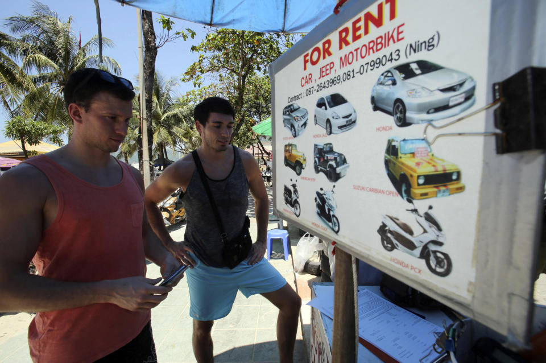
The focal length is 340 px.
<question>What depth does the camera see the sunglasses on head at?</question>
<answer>About 96 cm</answer>
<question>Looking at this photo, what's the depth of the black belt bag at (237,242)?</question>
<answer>About 144 cm</answer>
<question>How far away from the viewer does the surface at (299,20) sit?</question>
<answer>About 149 cm</answer>
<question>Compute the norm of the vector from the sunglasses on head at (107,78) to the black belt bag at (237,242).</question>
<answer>About 81 cm</answer>
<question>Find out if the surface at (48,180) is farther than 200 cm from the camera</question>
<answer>No</answer>
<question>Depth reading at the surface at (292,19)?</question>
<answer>About 149 cm</answer>
